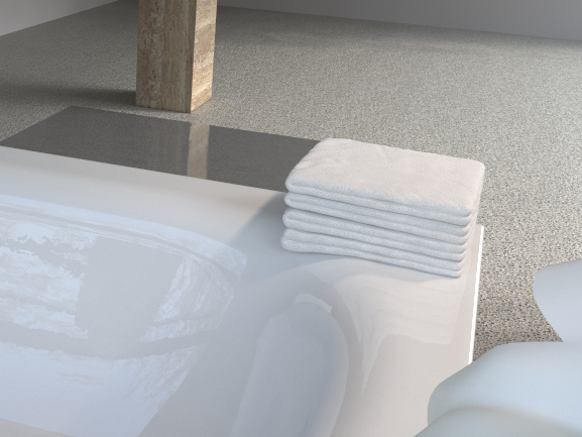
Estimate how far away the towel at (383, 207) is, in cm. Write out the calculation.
Endpoints: (285, 185), (477, 218)
Actual size ≈ 36.0 cm
Apparent size = √((477 - 285)² + (218 - 185)²) = 195 px
Focal length ≈ 890 px
Depth = focal length · actual size / apparent size = 890 · 36.0 / 195 = 164.3 cm
